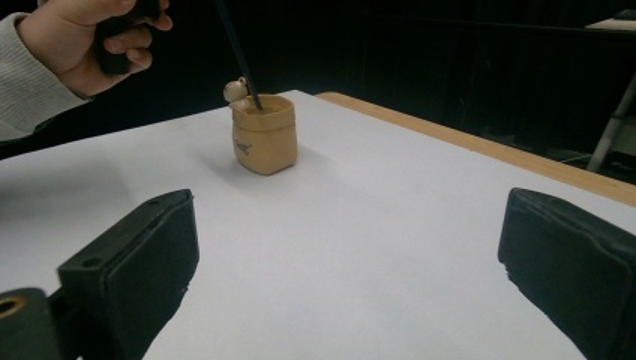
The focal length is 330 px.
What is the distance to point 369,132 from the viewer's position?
50.7 centimetres

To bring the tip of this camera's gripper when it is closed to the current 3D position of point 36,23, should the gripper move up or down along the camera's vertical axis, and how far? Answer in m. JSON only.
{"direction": "up", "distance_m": 0.137}

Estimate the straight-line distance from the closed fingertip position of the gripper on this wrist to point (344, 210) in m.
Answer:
0.223

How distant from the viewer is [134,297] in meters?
0.063

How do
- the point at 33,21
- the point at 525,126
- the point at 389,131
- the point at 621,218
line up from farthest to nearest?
the point at 525,126 > the point at 389,131 > the point at 621,218 > the point at 33,21

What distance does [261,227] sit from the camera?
12.26 inches

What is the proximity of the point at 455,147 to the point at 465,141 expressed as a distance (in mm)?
67

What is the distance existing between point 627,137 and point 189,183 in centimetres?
172.9

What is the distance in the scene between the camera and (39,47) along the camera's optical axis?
27.6 cm

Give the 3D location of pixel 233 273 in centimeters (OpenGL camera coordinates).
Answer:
(-6.7, -7.5, -26.1)

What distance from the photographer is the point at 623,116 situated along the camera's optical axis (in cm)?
128.9

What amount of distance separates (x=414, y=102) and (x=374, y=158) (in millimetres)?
1334

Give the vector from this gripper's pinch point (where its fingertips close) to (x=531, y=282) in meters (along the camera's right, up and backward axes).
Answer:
(0.042, -0.018, 0.035)

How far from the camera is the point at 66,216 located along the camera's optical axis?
12.82 inches

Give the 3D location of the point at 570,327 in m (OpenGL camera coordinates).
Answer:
(0.053, -0.031, -0.068)

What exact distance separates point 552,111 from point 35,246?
2192 mm

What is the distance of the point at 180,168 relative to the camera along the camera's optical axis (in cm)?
41.1

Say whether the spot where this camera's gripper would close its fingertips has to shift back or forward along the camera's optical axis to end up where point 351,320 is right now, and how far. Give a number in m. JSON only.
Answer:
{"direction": "forward", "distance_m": 0.112}

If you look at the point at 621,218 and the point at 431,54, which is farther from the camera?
the point at 431,54

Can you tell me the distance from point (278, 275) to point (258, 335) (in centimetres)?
5.3

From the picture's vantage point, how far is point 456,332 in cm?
21.6

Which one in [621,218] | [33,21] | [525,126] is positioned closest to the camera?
[33,21]

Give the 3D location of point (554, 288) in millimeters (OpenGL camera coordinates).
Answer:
(52, -24, -71)

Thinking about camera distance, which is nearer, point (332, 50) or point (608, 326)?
point (608, 326)

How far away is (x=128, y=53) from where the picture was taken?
1.027 ft

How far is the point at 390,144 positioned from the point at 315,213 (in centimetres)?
19.4

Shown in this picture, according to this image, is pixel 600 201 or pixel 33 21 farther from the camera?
pixel 600 201
